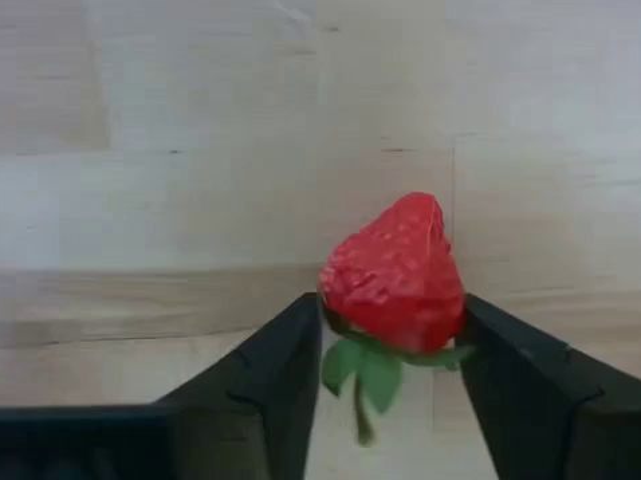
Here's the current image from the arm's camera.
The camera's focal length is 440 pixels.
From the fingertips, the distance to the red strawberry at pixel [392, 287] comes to 1.8 centimetres.
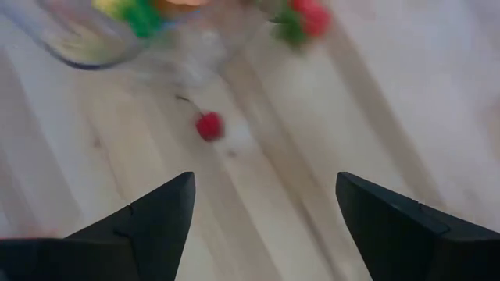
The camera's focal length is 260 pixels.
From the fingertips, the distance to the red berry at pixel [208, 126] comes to 9.7 centimetres.
